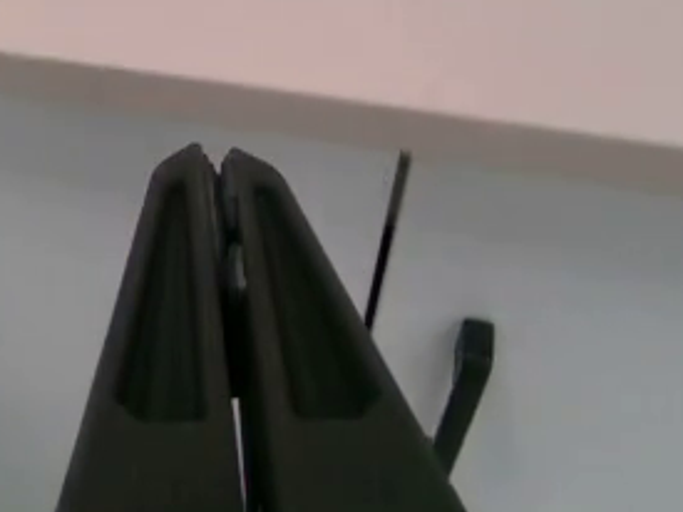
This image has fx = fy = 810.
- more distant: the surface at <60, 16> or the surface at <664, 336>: the surface at <664, 336>
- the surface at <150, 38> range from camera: 279 mm
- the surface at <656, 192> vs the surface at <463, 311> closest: the surface at <656, 192>
